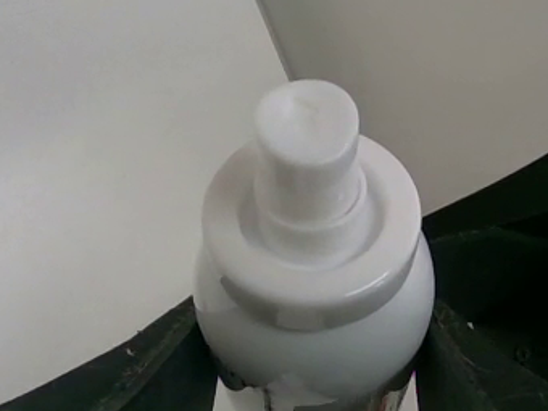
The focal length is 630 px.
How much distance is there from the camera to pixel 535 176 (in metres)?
0.162

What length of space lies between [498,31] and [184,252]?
0.379m

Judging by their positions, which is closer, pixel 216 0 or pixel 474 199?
pixel 474 199

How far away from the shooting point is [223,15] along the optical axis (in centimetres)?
58.8

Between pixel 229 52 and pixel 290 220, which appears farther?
pixel 229 52

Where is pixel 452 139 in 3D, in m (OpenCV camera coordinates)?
(0.200, -0.074, 0.693)

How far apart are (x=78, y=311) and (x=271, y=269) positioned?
1.158ft

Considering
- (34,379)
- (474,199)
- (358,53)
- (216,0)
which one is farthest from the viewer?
(358,53)

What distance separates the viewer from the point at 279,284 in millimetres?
86

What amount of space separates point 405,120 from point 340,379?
0.643m

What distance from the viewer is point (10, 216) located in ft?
1.279

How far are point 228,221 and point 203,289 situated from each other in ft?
0.054

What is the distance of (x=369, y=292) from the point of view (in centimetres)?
8.6

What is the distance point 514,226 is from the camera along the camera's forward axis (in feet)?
0.522

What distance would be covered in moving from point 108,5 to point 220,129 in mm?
132

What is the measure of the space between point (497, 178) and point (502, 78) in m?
0.114

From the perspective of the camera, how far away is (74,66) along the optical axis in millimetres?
448

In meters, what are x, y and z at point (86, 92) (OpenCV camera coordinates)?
(-0.128, -0.077, 0.451)

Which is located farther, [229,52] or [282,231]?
[229,52]

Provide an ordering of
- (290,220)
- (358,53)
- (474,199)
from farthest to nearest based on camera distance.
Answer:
(358,53)
(474,199)
(290,220)

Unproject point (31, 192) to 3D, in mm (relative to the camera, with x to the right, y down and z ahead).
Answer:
(-148, -7, 404)

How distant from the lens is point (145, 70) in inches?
19.66

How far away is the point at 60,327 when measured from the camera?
39.9 cm
